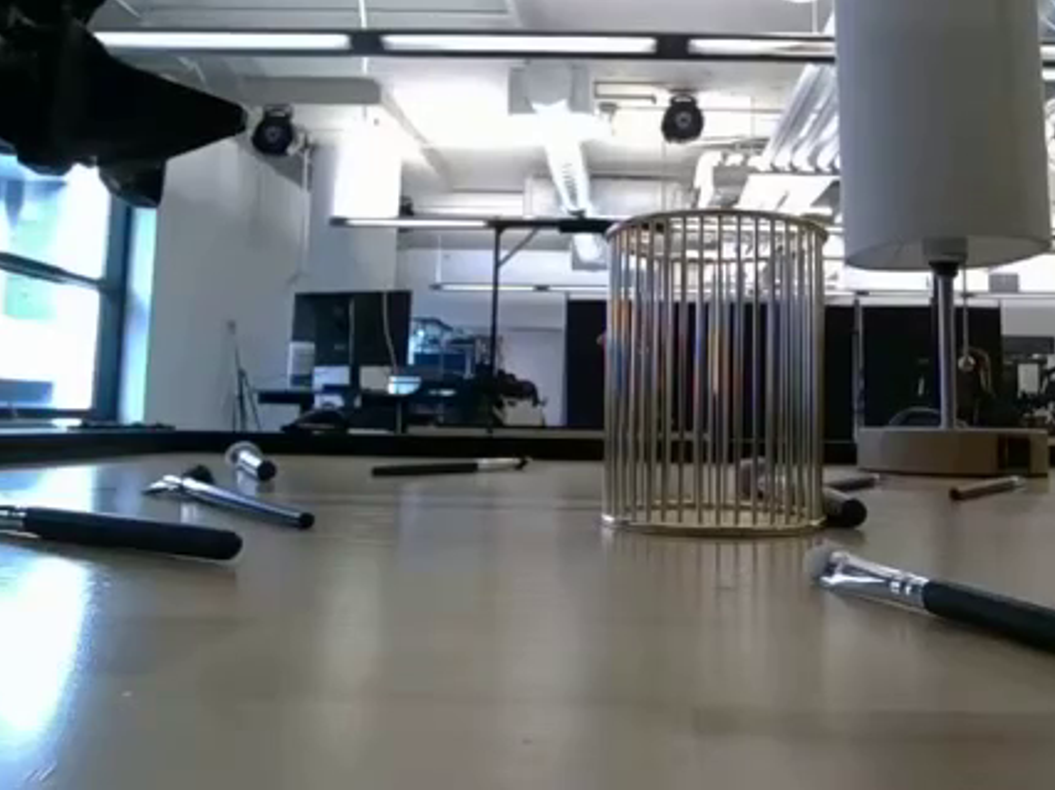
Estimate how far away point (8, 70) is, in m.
0.35
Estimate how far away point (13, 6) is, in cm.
37.4
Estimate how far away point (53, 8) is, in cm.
39.6
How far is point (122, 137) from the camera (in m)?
0.37
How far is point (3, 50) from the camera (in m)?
0.34
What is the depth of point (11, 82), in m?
0.36
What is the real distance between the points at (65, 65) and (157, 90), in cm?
3.6
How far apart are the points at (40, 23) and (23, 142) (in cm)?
6.2
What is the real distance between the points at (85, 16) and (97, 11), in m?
0.02
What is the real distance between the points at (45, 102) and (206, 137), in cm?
6.4
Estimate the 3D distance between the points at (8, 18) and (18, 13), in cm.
1.7
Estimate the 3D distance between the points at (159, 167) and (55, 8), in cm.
9.8
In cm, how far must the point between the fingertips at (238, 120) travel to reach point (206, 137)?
1.7
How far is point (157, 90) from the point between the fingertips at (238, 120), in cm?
3.6
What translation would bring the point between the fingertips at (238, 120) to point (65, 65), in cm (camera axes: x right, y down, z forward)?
-5.9, -1.4, -3.8
